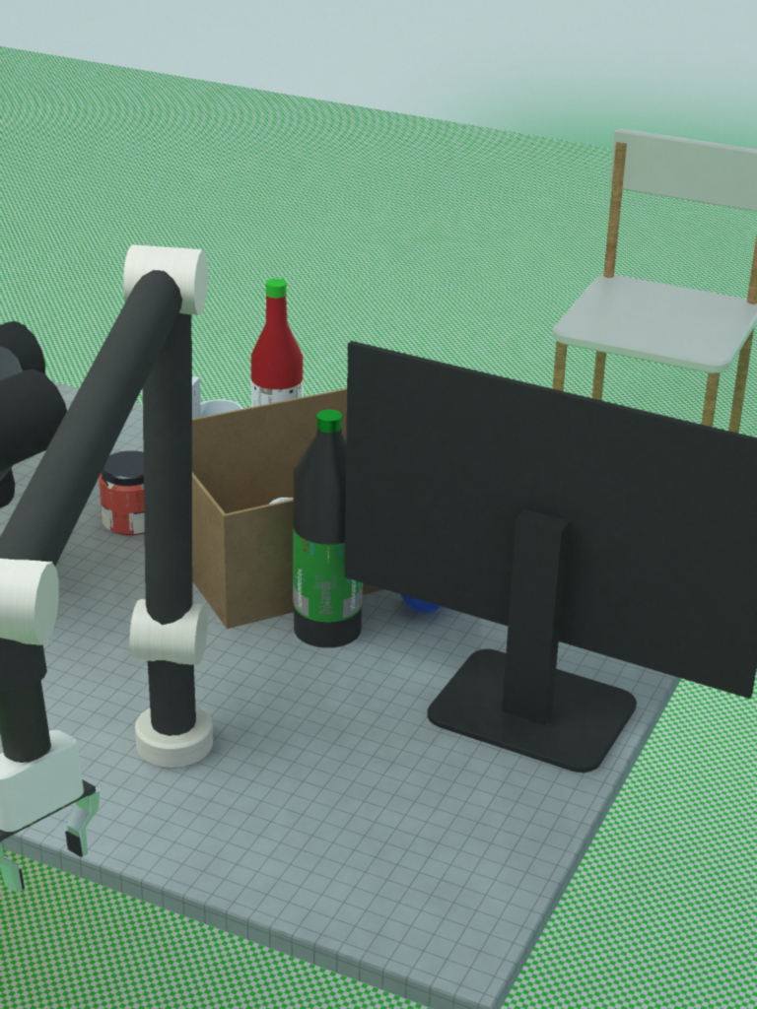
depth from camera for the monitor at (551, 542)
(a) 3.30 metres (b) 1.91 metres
(b)
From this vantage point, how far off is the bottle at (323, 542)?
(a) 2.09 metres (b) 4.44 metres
(a)
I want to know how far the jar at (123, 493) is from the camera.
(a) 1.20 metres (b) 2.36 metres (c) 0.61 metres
(b)
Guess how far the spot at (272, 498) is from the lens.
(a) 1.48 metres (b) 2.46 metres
(b)
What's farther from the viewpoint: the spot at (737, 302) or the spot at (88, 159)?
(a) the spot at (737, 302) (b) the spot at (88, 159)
(b)
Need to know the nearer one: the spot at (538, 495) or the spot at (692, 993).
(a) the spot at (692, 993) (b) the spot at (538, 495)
(b)
